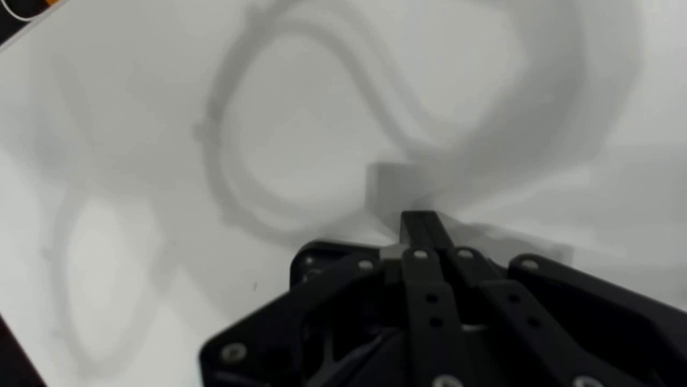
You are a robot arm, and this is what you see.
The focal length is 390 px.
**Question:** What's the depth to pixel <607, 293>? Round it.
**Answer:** 11 centimetres

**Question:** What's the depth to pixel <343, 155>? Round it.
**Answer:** 17 centimetres

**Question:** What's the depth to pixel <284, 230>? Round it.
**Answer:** 19 centimetres

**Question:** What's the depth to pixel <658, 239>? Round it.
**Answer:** 16 centimetres

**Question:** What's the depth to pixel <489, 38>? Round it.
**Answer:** 15 centimetres

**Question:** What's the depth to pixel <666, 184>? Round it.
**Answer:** 15 centimetres

